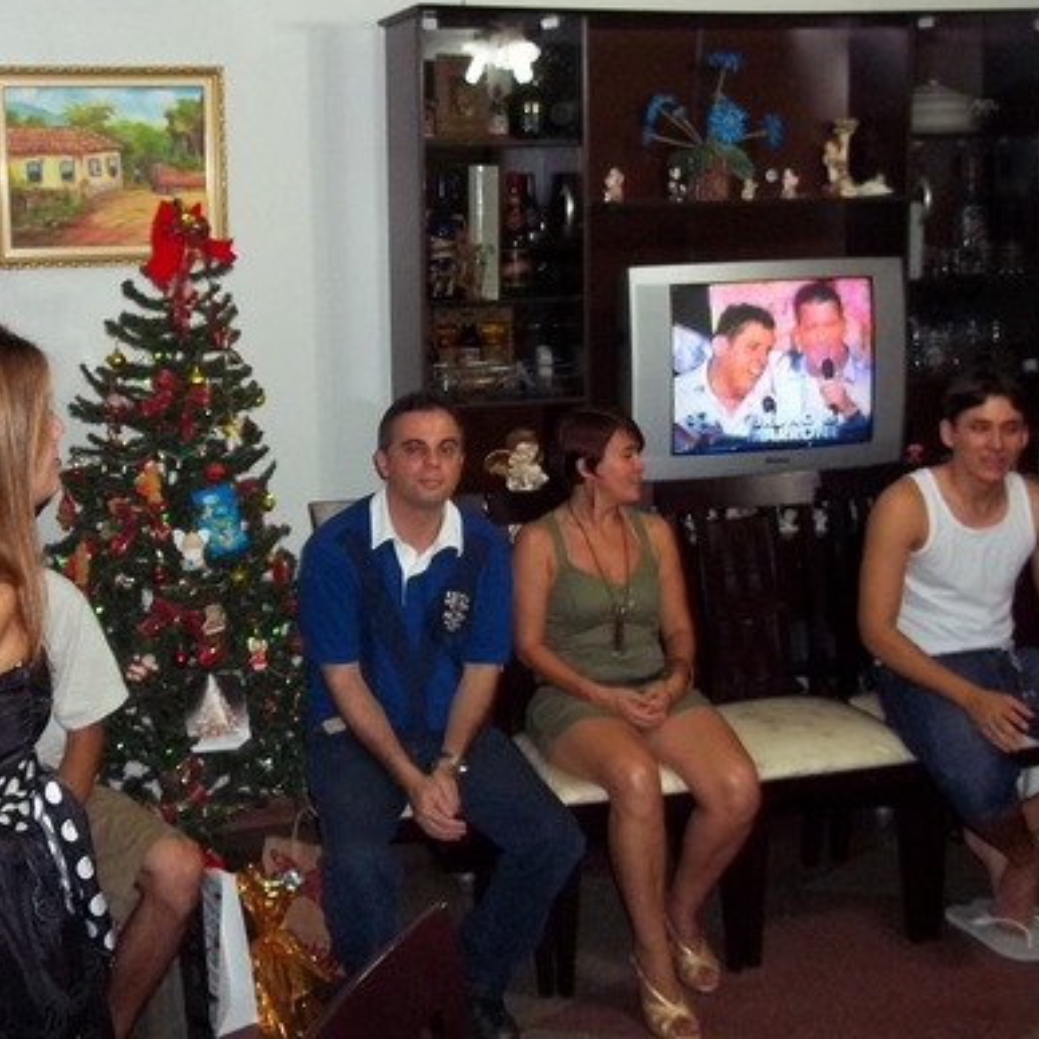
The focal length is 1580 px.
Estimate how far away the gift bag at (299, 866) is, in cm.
347.2
